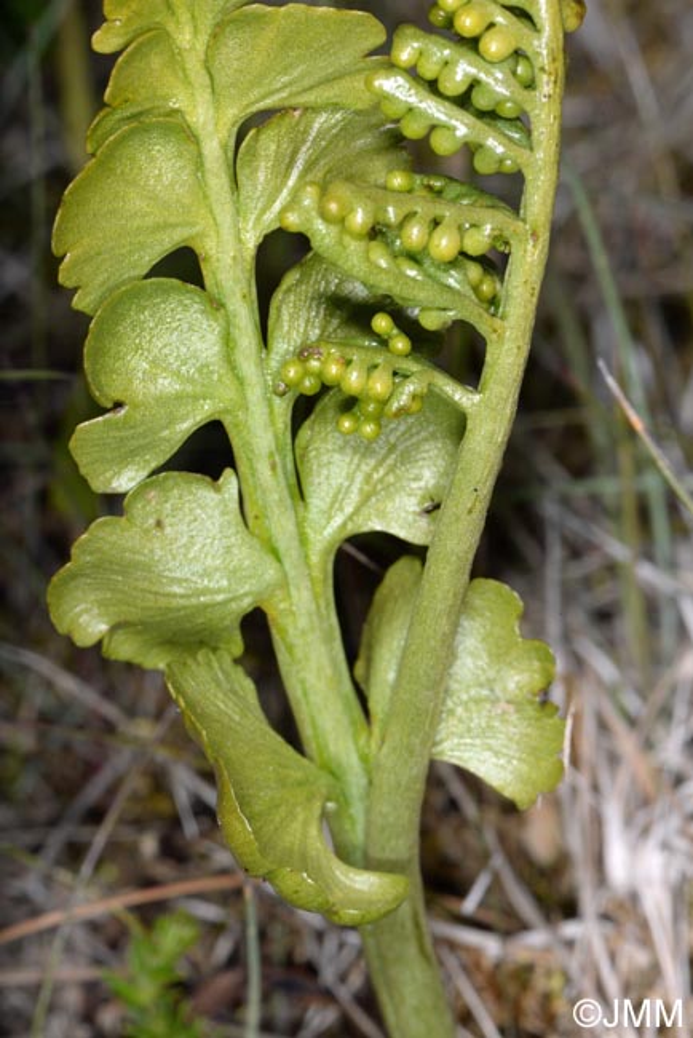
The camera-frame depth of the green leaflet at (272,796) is 77mm.
